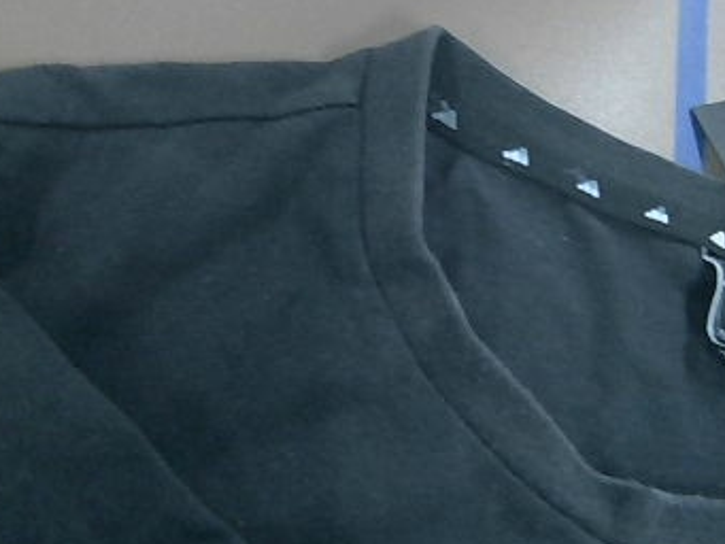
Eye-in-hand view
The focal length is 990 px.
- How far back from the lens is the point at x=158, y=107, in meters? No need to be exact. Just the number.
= 0.23
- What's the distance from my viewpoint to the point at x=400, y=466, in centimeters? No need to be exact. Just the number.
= 22
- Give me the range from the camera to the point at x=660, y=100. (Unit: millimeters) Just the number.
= 274
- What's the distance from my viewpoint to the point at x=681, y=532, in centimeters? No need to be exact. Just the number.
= 23
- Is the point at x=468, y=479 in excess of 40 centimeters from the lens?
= nope
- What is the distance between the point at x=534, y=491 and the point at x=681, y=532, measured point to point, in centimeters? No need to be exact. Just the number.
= 4
